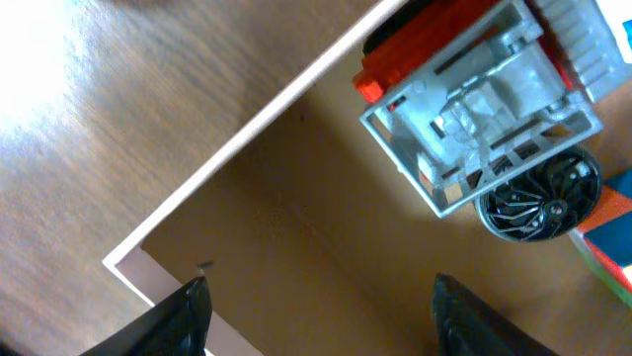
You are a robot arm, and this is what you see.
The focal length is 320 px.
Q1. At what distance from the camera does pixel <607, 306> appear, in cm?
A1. Close to 16.1 cm.

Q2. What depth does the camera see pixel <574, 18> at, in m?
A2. Depth: 0.080 m.

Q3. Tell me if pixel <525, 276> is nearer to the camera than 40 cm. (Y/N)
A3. Y

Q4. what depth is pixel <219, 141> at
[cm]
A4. It's 18.4 cm away.

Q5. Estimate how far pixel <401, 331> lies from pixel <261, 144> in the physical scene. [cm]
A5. Just about 15.4 cm.

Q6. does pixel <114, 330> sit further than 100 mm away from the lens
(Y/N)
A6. Y

